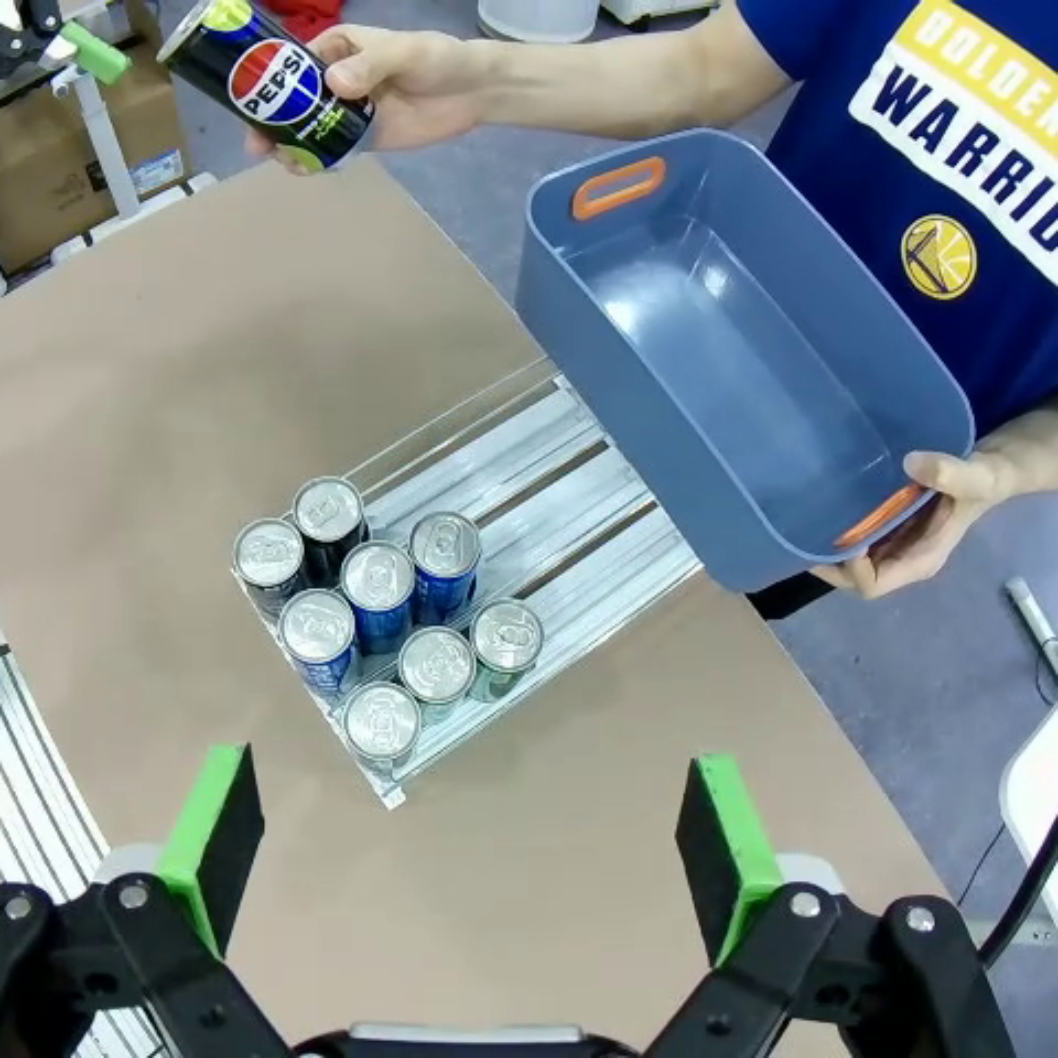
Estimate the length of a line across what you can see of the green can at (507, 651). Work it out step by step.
Real size: about 4.3 cm
Endpoints: (474, 651), (538, 651)
Size in pixels = 538 - 474 = 64 px
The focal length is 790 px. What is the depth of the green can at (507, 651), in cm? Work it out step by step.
Depth = focal length * real size / size in pixels = 790 * 4.3 / 64 = 53.1 cm
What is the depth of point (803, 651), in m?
1.654
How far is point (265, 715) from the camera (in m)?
0.644
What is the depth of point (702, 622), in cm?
69.7
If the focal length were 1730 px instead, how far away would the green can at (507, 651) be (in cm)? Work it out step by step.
Depth = focal length * real size / size in pixels = 1730 * 4.3 / 64 = 116.2 cm
